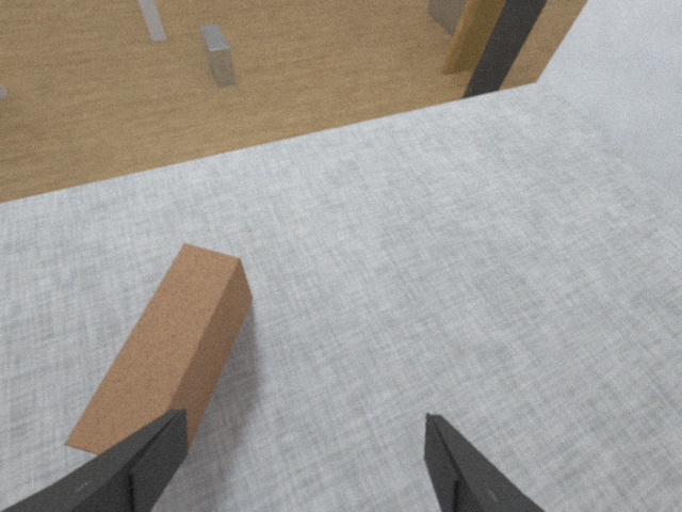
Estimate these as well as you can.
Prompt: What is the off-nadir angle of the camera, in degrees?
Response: 31

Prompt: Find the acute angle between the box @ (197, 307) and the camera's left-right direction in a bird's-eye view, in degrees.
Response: 76

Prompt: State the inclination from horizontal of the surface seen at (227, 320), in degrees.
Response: 90

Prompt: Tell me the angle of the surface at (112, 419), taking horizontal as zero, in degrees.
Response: 0

